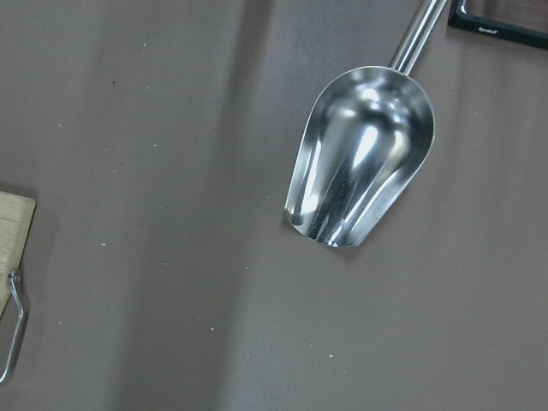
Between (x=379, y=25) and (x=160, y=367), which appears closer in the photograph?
(x=160, y=367)

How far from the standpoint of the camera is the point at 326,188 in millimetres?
329

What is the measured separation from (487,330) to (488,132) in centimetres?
17.5

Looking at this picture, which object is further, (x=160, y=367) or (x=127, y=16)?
(x=127, y=16)

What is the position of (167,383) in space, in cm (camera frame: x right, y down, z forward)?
(-9.1, 15.3, 33.7)

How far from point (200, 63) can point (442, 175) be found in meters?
0.238

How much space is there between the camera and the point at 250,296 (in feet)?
1.124

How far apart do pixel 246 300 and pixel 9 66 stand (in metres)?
0.300

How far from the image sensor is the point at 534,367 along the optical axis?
13.37 inches

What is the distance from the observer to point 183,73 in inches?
14.03

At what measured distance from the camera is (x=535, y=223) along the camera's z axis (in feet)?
1.142

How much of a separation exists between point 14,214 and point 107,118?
112mm

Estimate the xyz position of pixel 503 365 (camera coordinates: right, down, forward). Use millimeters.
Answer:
(198, 139, 340)

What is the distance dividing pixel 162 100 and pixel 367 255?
22.9 centimetres

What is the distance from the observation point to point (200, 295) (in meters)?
0.343

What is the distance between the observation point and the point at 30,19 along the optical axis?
0.359 metres

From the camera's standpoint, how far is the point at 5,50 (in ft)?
1.171

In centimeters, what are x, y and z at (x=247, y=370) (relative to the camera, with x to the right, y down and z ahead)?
(-2.3, 14.3, 33.8)

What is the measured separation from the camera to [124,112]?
35.3 centimetres

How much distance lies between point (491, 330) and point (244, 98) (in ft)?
0.976
